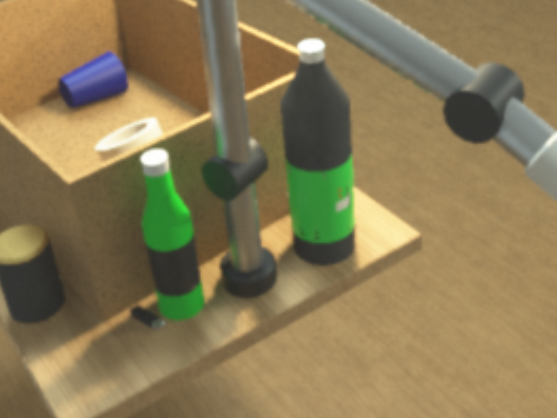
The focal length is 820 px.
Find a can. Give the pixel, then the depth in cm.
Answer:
(28, 273), 103.6 cm

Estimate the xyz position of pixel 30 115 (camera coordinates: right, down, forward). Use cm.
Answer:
(-46.5, -17.6, 152.1)

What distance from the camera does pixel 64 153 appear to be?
140.6 cm

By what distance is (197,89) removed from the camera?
145.6 cm

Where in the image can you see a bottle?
(319, 161)

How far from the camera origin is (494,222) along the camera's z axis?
261.0 cm

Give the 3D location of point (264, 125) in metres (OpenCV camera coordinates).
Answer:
(-0.020, -0.114, 1.112)

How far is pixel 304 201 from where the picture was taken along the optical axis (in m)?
1.07

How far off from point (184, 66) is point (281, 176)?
386 millimetres

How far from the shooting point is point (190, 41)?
1.39m

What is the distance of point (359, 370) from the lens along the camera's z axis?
2191mm

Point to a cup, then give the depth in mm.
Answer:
(93,81), 1479 mm

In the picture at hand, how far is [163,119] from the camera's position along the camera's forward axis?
1.47 m

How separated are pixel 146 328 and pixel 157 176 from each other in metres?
0.22

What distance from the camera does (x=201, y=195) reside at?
109.3cm
